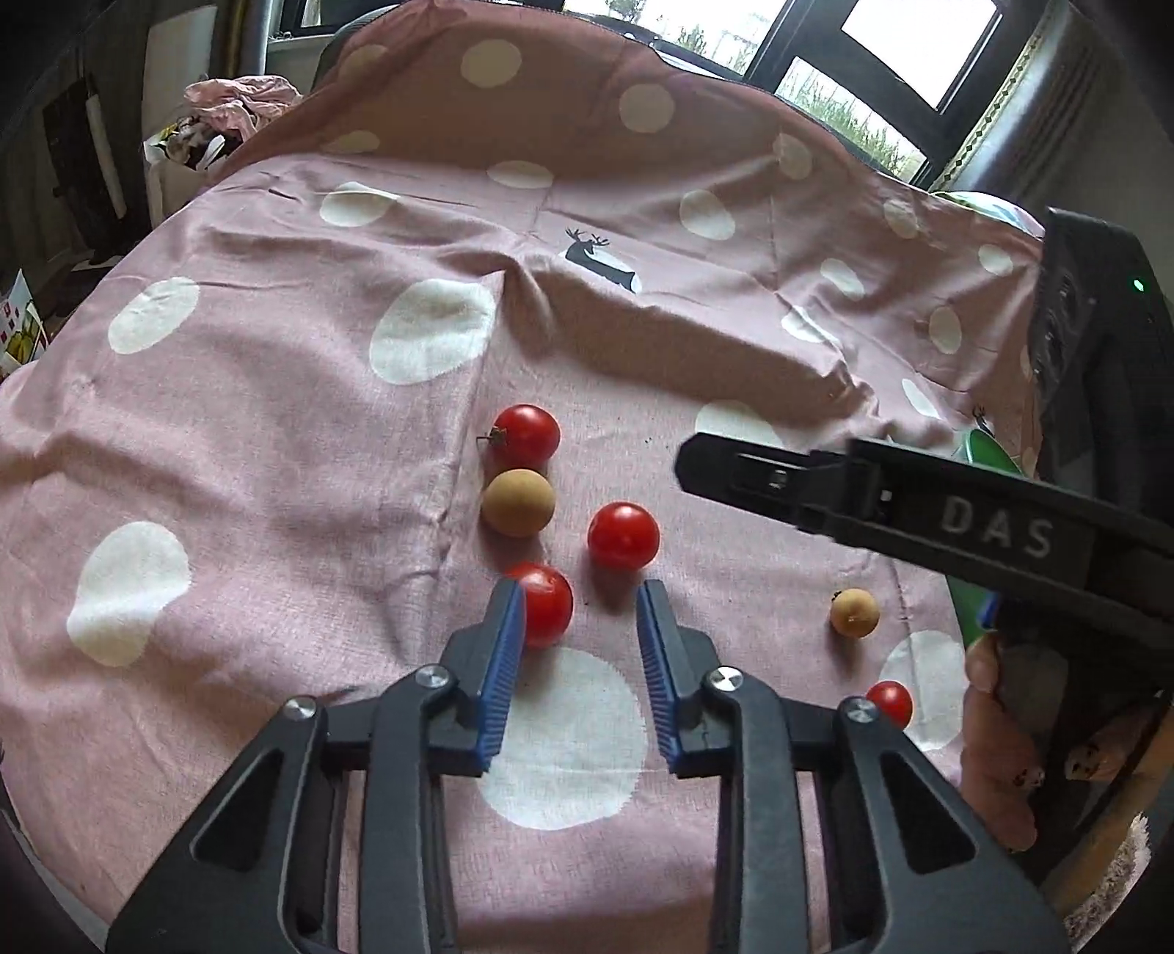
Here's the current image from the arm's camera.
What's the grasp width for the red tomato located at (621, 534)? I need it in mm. approx. 29 mm
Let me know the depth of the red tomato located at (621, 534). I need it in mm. approx. 171 mm
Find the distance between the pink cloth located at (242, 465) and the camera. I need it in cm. approx. 14.9 cm
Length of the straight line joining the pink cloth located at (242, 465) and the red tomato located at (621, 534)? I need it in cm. approx. 16.2 cm
